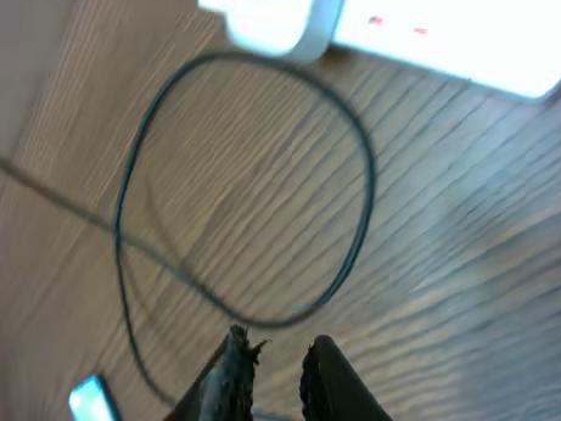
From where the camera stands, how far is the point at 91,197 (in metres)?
0.38

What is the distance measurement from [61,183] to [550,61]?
0.42 meters

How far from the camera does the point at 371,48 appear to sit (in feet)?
0.61

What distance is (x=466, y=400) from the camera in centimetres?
19.8

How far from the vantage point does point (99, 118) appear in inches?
14.20

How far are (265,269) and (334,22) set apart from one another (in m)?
0.15

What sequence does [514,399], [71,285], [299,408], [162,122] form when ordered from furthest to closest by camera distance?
[71,285], [162,122], [299,408], [514,399]

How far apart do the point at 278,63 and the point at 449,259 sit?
0.15 m

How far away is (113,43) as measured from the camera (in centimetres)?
33.9

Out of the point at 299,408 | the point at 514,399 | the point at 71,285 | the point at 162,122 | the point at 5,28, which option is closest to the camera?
the point at 514,399

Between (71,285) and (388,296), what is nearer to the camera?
(388,296)

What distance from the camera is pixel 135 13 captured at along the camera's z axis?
1.044 feet

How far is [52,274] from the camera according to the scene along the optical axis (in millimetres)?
439

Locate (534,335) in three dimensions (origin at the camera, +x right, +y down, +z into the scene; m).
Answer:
(0.117, 0.057, 0.178)

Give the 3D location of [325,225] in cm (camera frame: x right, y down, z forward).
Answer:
(2.7, 0.9, 23.6)

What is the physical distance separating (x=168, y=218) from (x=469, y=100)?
0.23m

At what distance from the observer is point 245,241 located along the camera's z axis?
0.27m

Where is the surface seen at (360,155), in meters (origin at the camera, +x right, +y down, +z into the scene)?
(0.045, -0.031, 0.219)

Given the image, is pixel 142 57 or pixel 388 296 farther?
pixel 142 57

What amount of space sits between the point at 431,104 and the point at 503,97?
0.105ft

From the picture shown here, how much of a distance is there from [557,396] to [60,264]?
0.44 meters

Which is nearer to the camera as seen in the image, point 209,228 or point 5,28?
point 209,228

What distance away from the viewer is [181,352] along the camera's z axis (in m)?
0.32
